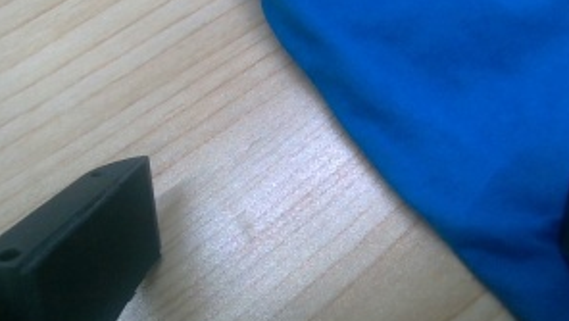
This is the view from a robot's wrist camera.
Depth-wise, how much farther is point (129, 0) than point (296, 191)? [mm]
21mm
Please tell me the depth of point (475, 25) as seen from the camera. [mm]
94mm
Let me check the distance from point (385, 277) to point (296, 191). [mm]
29mm
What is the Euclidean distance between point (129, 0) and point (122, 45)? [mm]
15mm
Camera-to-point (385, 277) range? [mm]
94mm
